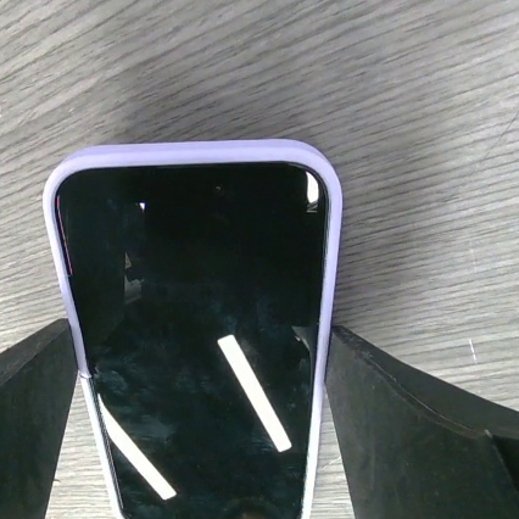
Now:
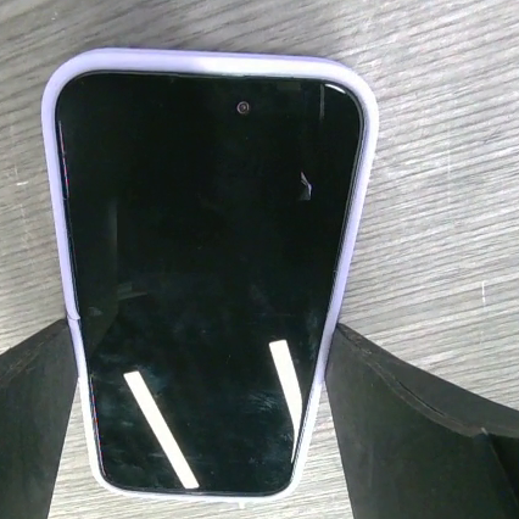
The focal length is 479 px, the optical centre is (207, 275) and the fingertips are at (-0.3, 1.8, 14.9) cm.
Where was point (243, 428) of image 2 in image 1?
[249, 468]
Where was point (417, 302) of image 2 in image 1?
[403, 354]
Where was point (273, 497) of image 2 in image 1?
out of view
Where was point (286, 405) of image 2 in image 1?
[289, 446]
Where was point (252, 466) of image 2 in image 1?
[263, 503]
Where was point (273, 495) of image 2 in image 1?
out of view
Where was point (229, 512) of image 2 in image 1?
out of view
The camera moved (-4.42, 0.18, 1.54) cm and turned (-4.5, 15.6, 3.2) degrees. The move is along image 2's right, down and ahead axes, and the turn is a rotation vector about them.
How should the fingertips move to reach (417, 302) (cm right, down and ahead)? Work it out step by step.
Match in image 1: (403, 354)
Lens distortion: small
Corrected for the turn = (403, 354) rotated by (4.5, -15.6, -3.2) degrees = (265, 305)
Disparity in x = 265 - 417 = -152 px
Pixels from centre = 265 - 207 = 58 px
Depth = (focal length × move right - pixels from centre × move ahead) / disparity = (479 × (-4.42) - 58 × 1.54) / (-152) = (-2117.18 - 89.32) / (-152) = -2206.5 / (-152) = 14.5 cm
Right of the camera = (x - centre x) × depth / focal length = (417 - 207) × 14.5 / 479 = 6.4 cm
Down from the camera = (y - centre y) × depth / focal length = (302 - 275) × 14.5 / 479 = 0.8 cm
Offset = (right, down, depth) - fingertips = (6.4, 0.8, 14.5) - (-0.3, 1.8, 14.9) = (6.7, -1.0, -0.4) cm
Between the fingers? no
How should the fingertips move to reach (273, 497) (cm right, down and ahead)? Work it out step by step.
Match in image 1: out of view, so can't triangulate
Depth by eye ≈ 17.6 cm
Right of the camera = (x - centre x) × depth / focal length = (273 - 207) × 17.6 / 479 = 2.4 cm
Down from the camera = (y - centre y) × depth / focal length = (497 - 275) × 17.6 / 479 = 8.2 cm
Offset = (right, down, depth) - fingertips = (2.4, 8.2, 17.6) - (-0.3, 1.8, 14.9) = (2.7, 6.4, 2.7) cm
Between the fingers? no
